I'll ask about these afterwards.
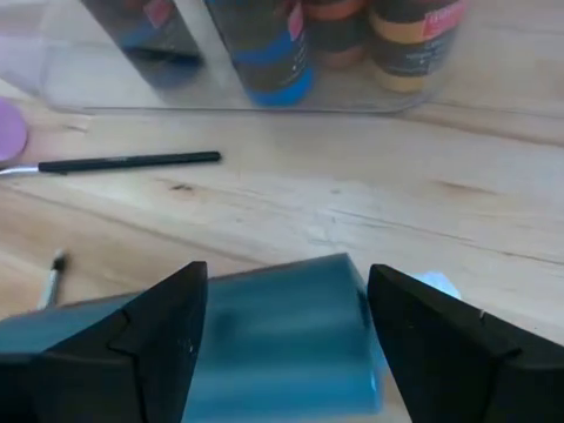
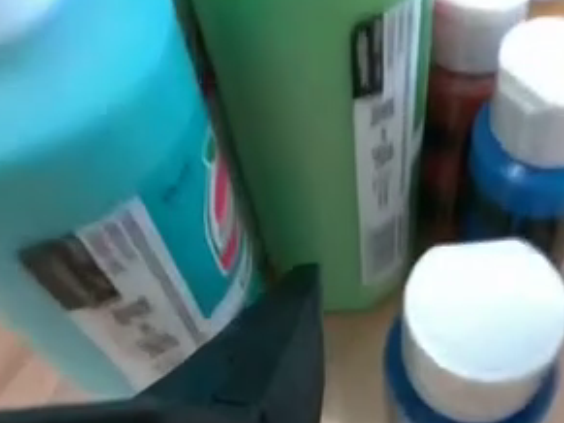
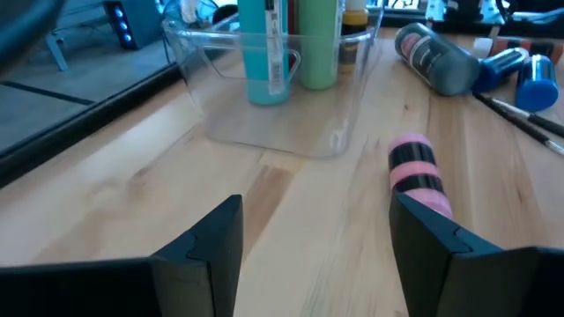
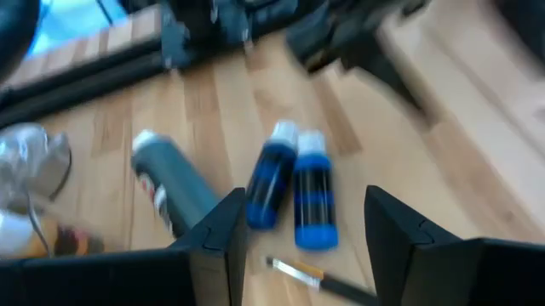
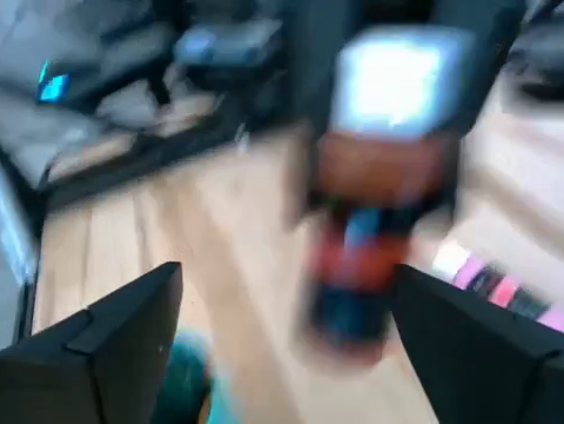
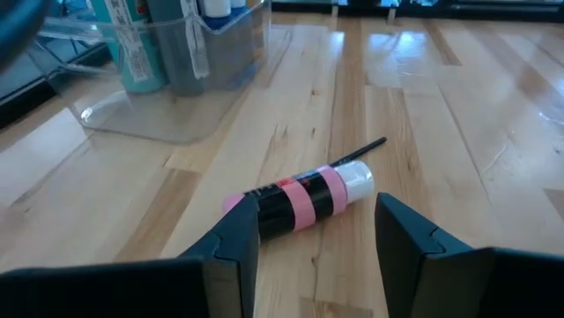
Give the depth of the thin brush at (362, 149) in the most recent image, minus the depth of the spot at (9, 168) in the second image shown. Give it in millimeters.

166 mm

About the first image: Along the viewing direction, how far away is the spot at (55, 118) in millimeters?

about 212 mm

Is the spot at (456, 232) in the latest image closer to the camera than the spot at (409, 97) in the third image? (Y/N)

Y

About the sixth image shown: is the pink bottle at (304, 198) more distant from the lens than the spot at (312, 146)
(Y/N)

N

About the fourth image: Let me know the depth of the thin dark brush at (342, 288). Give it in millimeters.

about 207 mm

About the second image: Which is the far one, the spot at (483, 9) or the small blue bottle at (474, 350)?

the spot at (483, 9)

